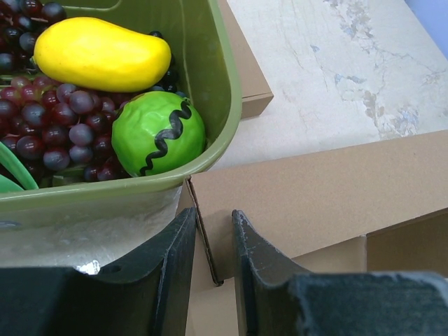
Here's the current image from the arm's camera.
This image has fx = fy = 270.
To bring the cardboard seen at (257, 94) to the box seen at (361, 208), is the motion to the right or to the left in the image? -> right
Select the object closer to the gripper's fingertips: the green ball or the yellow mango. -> the green ball
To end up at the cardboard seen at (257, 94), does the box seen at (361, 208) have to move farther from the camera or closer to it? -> farther
